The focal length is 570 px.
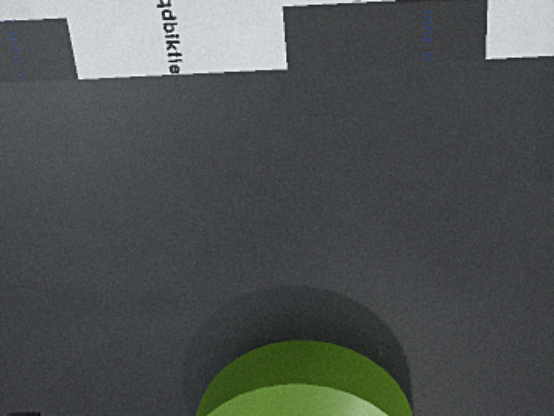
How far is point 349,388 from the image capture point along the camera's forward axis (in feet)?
0.46

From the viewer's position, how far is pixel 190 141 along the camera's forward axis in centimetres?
14.1

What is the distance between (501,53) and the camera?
0.12 m

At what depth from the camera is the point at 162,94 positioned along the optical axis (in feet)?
0.45

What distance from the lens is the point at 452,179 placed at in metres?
0.14

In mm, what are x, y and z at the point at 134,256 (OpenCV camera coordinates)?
(-37, 13, 154)

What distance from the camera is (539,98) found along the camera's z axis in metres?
0.13

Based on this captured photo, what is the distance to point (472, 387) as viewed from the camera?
156mm

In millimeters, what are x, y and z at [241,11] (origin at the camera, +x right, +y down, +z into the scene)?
(-8, -44, 129)

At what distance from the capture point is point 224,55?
0.435 ft

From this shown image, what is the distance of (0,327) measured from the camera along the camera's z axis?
16.6 centimetres
